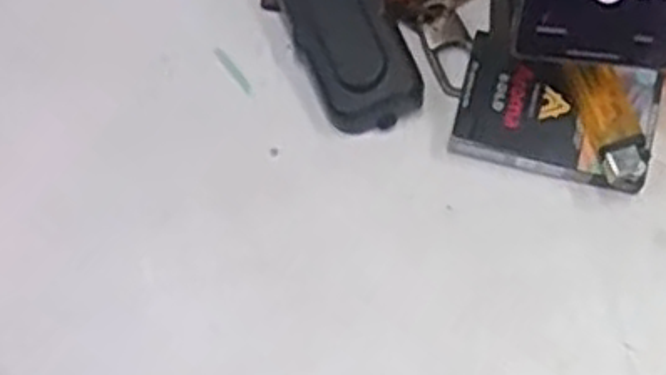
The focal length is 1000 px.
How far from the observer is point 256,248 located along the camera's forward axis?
48.5cm

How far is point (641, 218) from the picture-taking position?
19.16 inches

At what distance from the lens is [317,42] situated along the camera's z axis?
20.24 inches

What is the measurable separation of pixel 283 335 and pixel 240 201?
73 millimetres

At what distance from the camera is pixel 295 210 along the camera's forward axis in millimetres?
492

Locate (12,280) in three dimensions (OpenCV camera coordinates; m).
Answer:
(-0.156, 0.046, 0.491)

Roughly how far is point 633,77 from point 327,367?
0.682 feet

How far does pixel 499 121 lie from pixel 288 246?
12.1 centimetres

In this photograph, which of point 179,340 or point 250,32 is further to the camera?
point 250,32

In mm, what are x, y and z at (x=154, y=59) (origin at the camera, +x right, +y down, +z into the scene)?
(-94, -67, 534)

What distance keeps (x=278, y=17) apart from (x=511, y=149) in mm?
142

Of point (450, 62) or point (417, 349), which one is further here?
point (450, 62)

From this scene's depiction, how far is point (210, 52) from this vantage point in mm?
529

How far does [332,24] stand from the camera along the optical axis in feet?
1.66

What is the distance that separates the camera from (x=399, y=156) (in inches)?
19.79

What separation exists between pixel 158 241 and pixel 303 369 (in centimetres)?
9.8

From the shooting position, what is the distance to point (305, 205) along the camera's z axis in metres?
0.49

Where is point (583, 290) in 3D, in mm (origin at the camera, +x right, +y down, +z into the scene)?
(120, 49, 473)

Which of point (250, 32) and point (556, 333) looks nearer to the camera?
point (556, 333)

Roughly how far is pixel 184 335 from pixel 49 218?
3.84 inches

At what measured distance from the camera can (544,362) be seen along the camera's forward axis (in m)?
0.46
